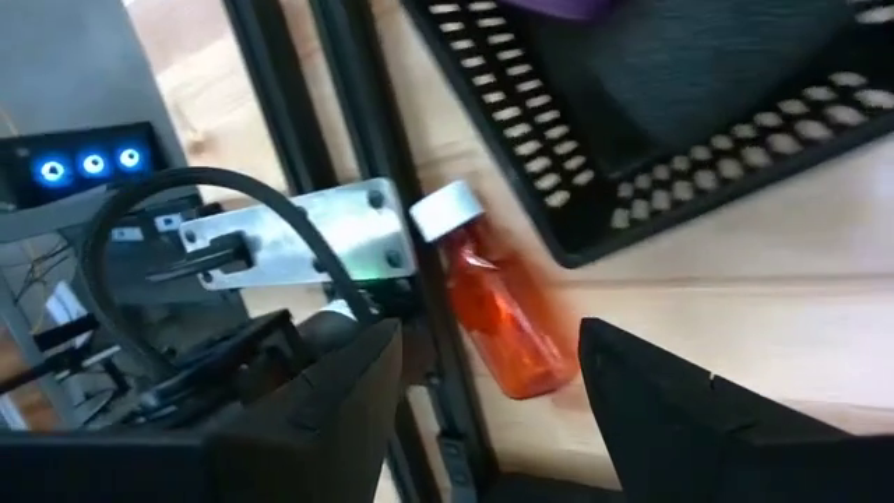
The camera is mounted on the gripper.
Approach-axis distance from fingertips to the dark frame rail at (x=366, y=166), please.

0.124 m

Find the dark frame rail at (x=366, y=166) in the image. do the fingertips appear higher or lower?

lower

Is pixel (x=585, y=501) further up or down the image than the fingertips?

down

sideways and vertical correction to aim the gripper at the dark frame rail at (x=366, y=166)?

left: 0.051 m / up: 0.021 m

